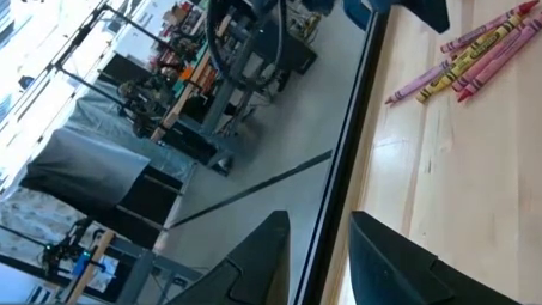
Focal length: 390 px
- the yellow crayon at (491, 38) lateral side vs the fingertips: Right.
- vertical error from the gripper's centerline to the yellow crayon at (491, 38), wrist view: Up by 43 millimetres.
- approach-axis distance from the fingertips to the yellow crayon at (491, 38): 266 millimetres.
